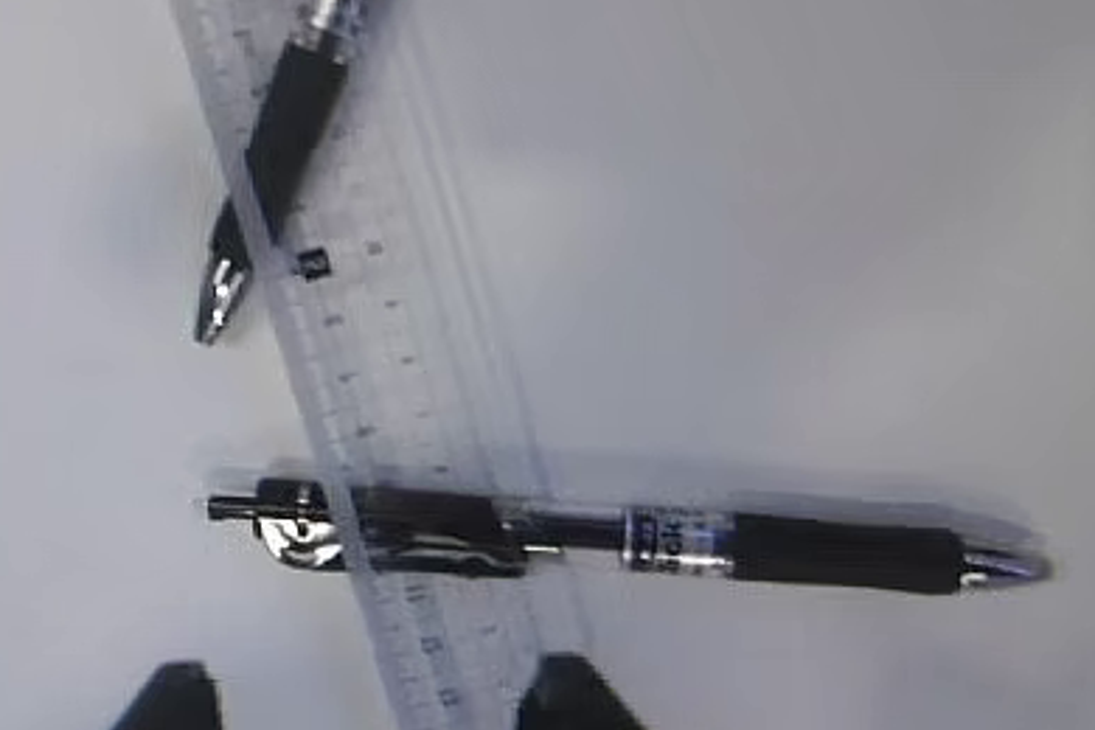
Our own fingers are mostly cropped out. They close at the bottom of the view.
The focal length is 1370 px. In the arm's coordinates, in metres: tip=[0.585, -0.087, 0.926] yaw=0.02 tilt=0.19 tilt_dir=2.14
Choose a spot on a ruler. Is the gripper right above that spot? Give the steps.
Ruler: at (377, 307)
Where the gripper would land: (418, 360)
Gap right in the image ≈ -0.007 m
Gap up in the image ≈ 0.009 m
Image right, in the arm's axes = (cos(yaw), sin(yaw)) = (cos(0.02), sin(0.02)) = (1.000, 0.020)
Image up, in the arm's axes = (-sin(yaw), cos(yaw)) = (-0.020, 1.000)
Move = gap right * image right + gap up * image up = -0.007 * (1.000, 0.020) + 0.009 * (-0.020, 1.000) = (-0.007, 0.009) m
Target = tip + move = (0.585, -0.087) + (-0.007, 0.009) = (0.578, -0.078) m
Length of the move = sqrt((-0.007)^2 + 0.009^2) = 0.011 m
Lined up (within 0.02 m)? 0.011 < 0.02, so yes
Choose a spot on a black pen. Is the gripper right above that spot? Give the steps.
Black pen: at (414, 532)
Where the gripper would land: (418, 360)
Gap right in the image ≈ 0.000 m
Gap up in the image ≈ -0.029 m
Image right, in the arm's axes = (cos(yaw), sin(yaw)) = (cos(0.02), sin(0.02)) = (1.000, 0.020)
Image up, in the arm's axes = (-sin(yaw), cos(yaw)) = (-0.020, 1.000)
Move = gap right * image right + gap up * image up = 0.000 * (1.000, 0.020) + (-0.029) * (-0.020, 1.000) = (0.001, -0.029) m
Target = tip + move = (0.585, -0.087) + (0.001, -0.029) = (0.586, -0.116) m
Length of the move = sqrt(0.001^2 + (-0.029)^2) = 0.029 m
Lined up (within 0.02 m)? 0.029 >= 0.02, so no
